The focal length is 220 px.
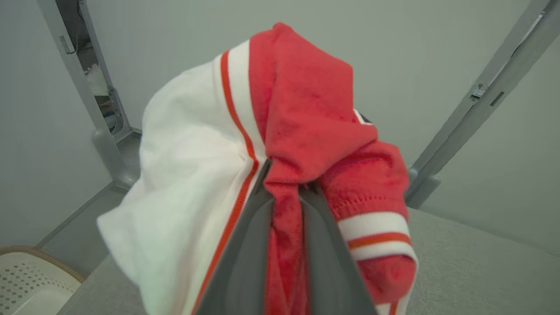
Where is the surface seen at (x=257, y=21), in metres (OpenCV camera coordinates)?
(-0.051, -0.290, 0.475)

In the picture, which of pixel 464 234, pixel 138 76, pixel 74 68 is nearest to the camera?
pixel 464 234

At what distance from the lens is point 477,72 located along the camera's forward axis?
417mm

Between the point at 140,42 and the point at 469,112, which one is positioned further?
the point at 140,42

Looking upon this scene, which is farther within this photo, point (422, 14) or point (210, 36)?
point (210, 36)

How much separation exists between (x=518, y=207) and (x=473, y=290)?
1.788ft

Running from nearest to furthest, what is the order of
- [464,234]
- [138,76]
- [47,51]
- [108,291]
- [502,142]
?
1. [108,291]
2. [464,234]
3. [47,51]
4. [502,142]
5. [138,76]

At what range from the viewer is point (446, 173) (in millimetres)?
573

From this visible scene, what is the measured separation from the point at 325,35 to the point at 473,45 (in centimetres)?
28.2

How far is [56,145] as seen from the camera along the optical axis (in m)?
0.430

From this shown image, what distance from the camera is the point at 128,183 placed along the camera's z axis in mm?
612

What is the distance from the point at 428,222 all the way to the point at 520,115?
363 millimetres

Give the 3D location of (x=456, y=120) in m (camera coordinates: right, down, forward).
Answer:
(0.406, -0.072, 0.484)

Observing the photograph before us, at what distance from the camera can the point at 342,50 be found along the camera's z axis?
0.463 m

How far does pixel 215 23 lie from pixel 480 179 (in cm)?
78.4

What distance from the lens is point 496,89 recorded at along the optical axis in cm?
42.3

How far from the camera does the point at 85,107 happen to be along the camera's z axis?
46.5 centimetres

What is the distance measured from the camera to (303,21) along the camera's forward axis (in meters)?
0.450

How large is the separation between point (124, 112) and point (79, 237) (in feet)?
1.491

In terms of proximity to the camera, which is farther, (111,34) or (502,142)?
(111,34)

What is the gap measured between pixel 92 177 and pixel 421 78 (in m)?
0.822

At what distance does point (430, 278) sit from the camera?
248 millimetres

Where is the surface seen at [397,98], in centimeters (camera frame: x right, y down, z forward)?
(27.1, -12.2, 49.3)
